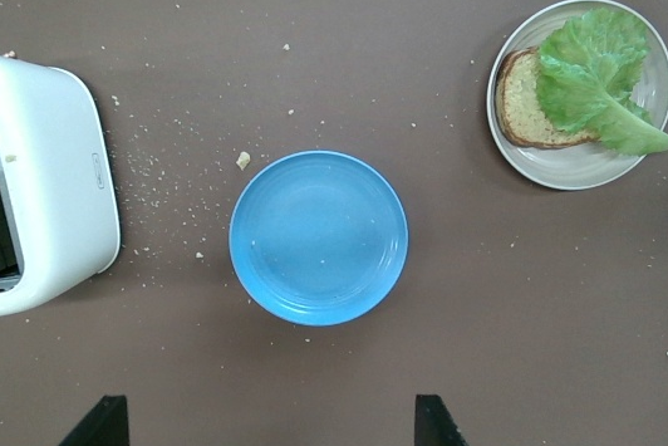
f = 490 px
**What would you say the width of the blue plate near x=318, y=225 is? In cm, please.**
That'd be about 20 centimeters.

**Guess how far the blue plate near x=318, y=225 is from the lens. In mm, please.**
Somewhere near 555 millimeters.

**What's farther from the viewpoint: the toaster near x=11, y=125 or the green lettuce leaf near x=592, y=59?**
the green lettuce leaf

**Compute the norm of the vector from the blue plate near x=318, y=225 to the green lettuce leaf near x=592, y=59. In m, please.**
About 0.33 meters apart.

